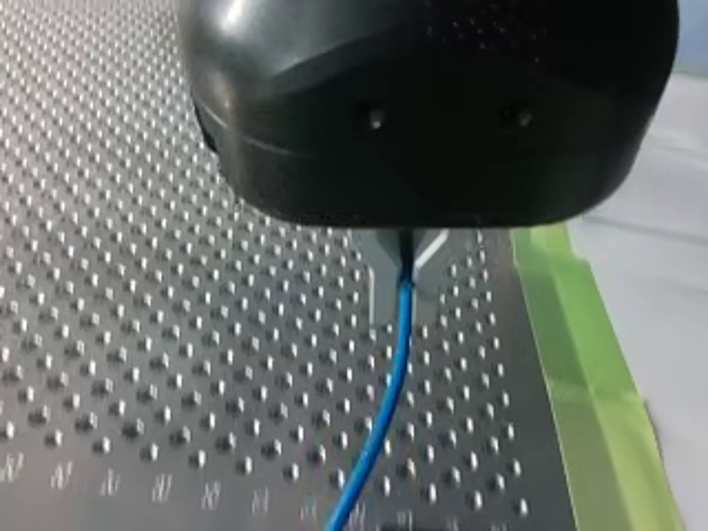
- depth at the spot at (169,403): 30.2 centimeters
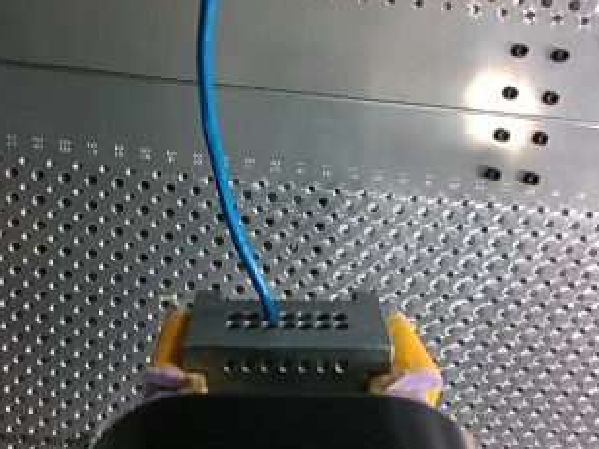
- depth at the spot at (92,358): 49.0 centimeters
